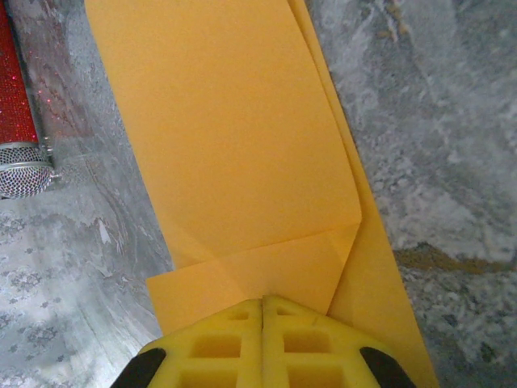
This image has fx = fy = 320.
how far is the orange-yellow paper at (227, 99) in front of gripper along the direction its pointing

0.021 meters more.

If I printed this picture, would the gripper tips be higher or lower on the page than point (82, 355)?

The gripper tips are higher in the picture.

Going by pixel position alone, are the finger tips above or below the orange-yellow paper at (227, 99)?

In the photo, the finger tips are below the orange-yellow paper at (227, 99).

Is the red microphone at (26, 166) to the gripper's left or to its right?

Pretty sure it's left.

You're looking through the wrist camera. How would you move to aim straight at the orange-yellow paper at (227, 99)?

Jog 0.010 meters left and 0.059 meters up.

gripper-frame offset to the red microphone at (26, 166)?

Move the gripper 0.207 meters left, 0.023 meters down and 0.192 meters forward.

